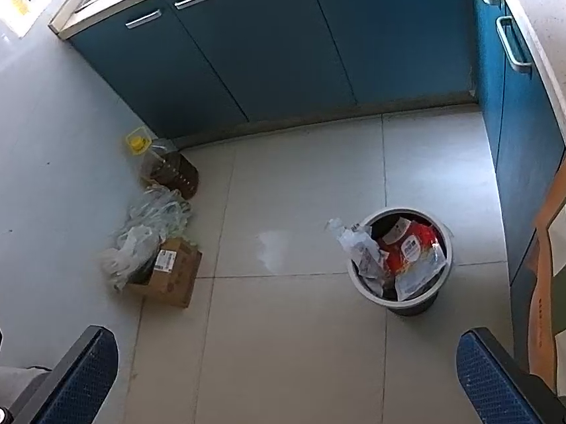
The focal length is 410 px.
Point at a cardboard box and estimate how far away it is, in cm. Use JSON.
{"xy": [173, 276], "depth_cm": 129.5}
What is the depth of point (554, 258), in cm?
43.0
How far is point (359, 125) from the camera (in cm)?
146.1
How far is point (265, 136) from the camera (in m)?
1.599
